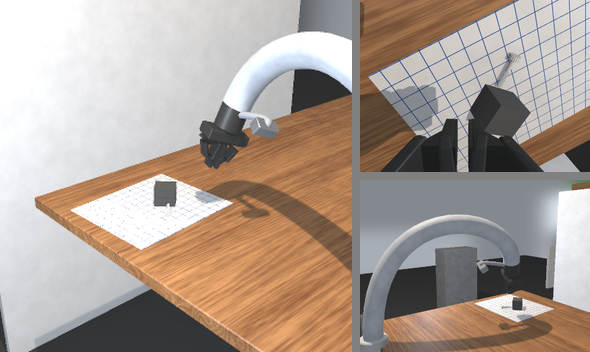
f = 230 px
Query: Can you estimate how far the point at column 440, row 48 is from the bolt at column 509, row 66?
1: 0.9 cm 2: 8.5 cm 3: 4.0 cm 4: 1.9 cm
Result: 2: 8.5 cm
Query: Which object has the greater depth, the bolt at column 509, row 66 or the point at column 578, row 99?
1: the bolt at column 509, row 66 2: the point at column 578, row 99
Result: 2: the point at column 578, row 99
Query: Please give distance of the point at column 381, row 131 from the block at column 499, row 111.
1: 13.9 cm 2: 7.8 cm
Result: 1: 13.9 cm
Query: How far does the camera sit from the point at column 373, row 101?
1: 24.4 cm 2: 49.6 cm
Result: 1: 24.4 cm
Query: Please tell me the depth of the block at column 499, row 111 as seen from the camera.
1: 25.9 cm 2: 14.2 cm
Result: 1: 25.9 cm
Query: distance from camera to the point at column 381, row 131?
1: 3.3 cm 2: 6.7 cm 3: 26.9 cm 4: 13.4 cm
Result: 3: 26.9 cm
